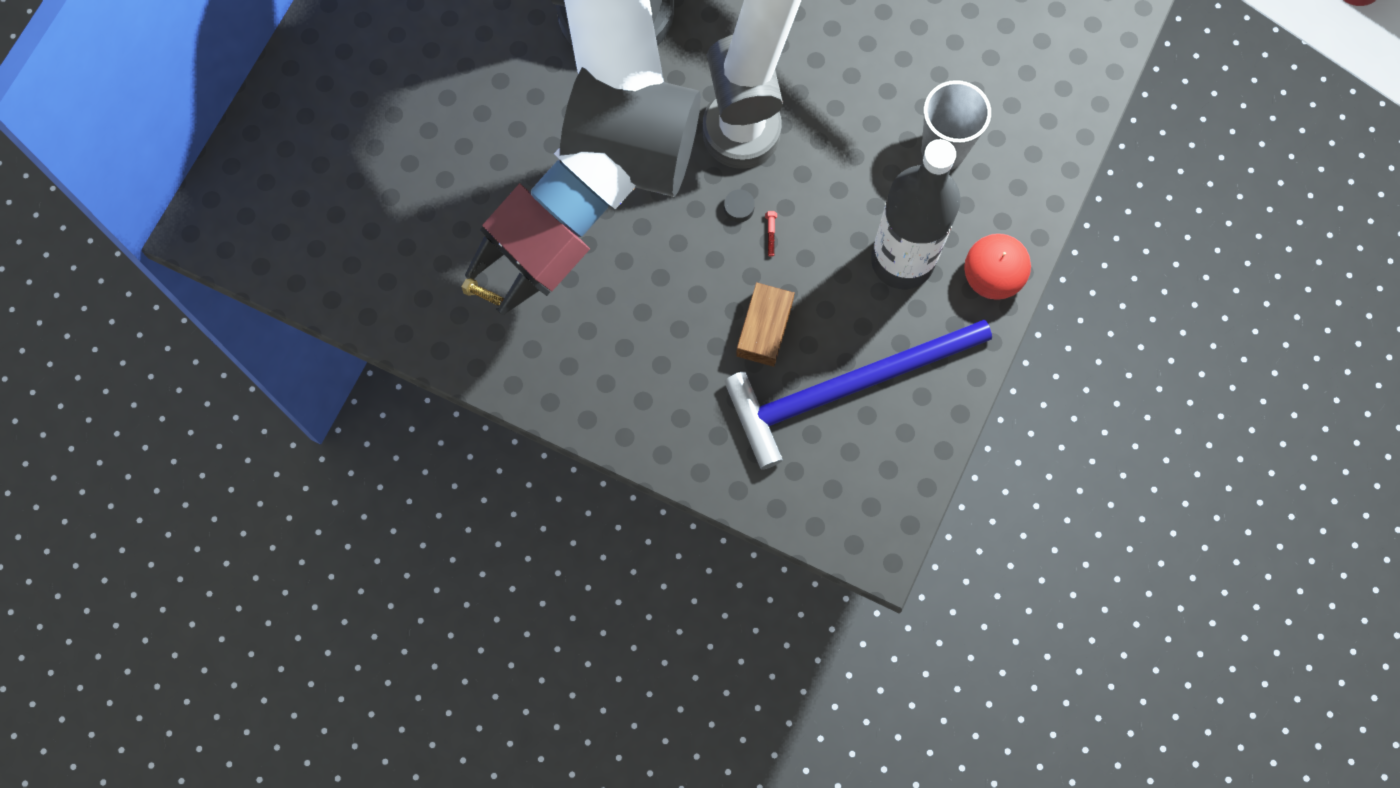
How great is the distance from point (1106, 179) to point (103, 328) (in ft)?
6.013

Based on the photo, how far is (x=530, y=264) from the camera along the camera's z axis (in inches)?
62.59

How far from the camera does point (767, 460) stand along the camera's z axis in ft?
5.816

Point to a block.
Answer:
[765, 324]

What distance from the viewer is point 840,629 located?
2.685 metres

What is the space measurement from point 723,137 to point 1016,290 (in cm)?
38.6

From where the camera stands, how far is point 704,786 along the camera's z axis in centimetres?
261.6

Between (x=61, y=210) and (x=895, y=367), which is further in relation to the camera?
(x=61, y=210)

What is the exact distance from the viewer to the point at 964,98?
1.828 meters

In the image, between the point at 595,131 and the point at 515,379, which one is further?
the point at 515,379

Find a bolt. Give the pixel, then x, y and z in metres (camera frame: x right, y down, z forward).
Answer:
[771,233], at (0.084, -0.189, 1.862)

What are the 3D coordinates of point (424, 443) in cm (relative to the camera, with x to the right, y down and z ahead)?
(-48.2, 8.7, 277.1)

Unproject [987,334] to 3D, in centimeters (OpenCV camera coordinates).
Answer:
(32.9, -6.8, 181.4)

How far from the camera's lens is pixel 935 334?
1.839 metres

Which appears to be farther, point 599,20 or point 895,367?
point 895,367

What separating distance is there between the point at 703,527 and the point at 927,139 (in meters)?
1.074

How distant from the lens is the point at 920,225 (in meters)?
1.668

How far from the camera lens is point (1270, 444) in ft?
9.086

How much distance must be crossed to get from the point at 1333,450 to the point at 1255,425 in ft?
0.458
